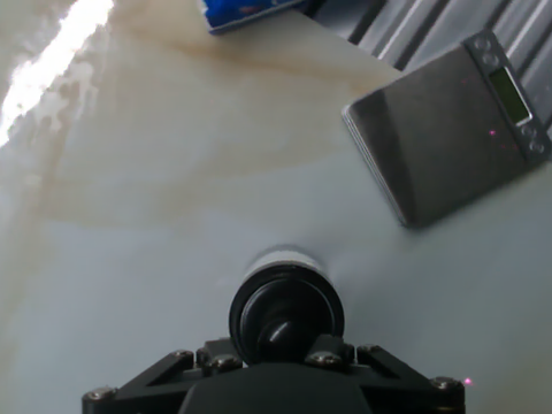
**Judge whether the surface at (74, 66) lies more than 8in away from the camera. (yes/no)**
yes

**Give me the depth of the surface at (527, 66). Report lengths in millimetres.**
~395mm

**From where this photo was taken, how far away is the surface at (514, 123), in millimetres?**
~383mm

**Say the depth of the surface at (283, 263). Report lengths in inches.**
~11.9in

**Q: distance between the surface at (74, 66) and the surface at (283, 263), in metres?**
~0.233m

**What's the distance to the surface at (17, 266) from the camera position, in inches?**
~15.8in

